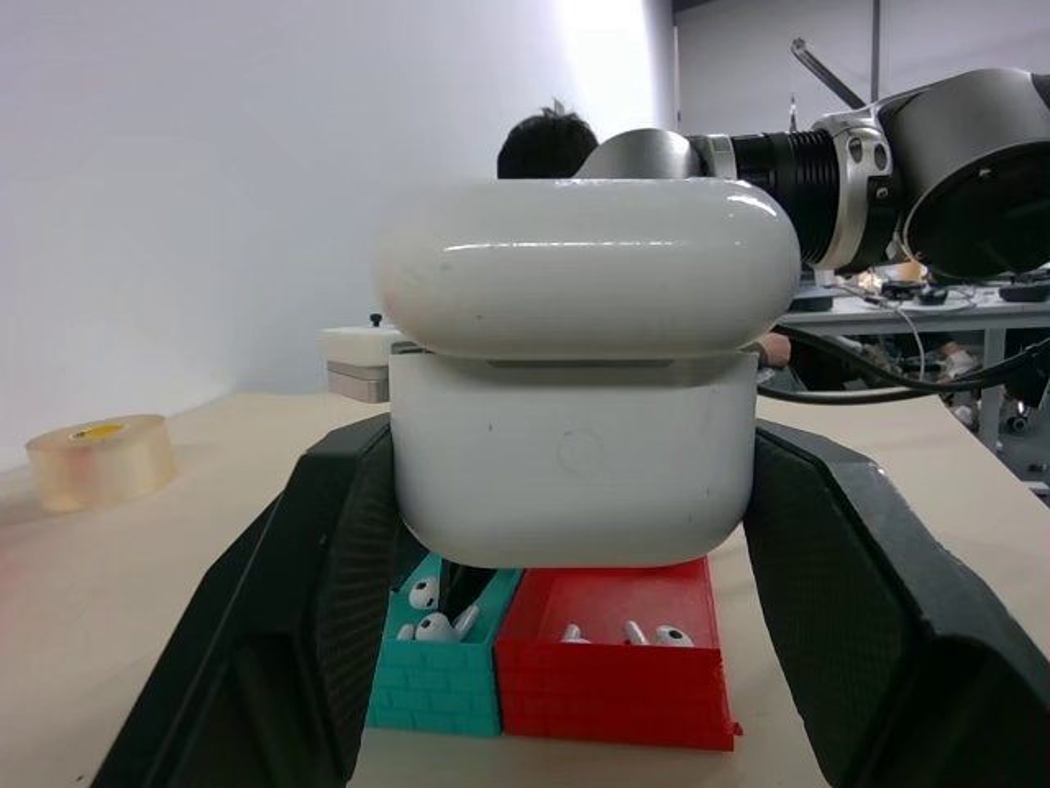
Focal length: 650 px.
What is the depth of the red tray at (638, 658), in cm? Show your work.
True size ≈ 7.0 cm
Edges: (498, 668), (721, 653)
Apparent size = √((721 - 498)² + (668 - 653)²) = 224 px
Distance = focal length × true size / apparent size = 650 × 7.0 / 224 = 20.3 cm
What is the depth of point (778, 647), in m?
0.081
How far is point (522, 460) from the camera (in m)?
0.082
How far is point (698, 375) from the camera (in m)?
0.081
